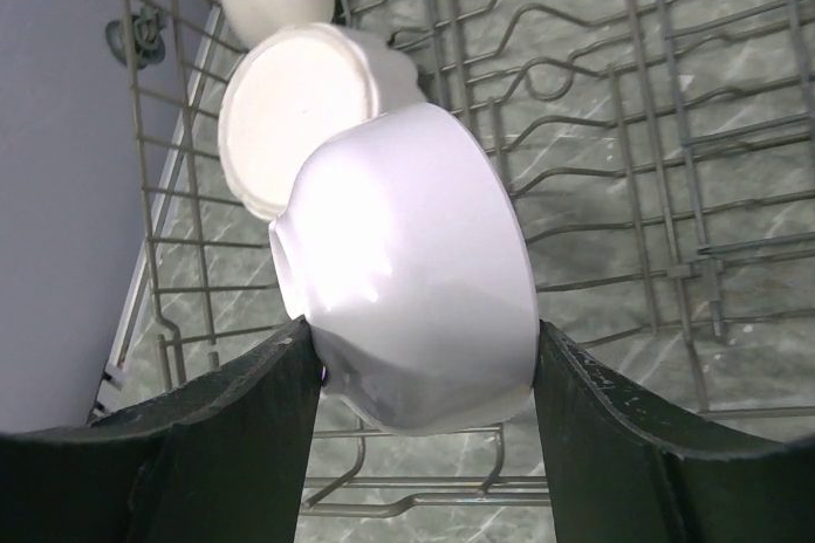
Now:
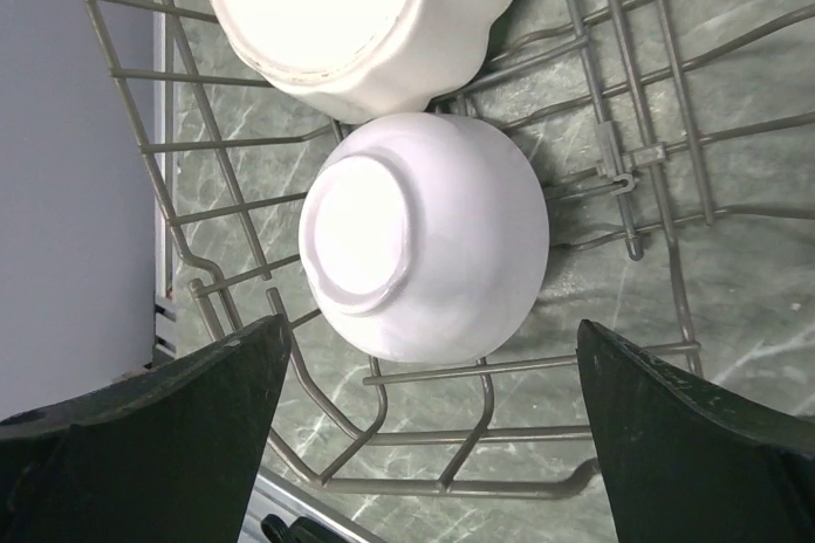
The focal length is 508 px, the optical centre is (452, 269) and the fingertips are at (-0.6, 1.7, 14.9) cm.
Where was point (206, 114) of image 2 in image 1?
[196, 220]
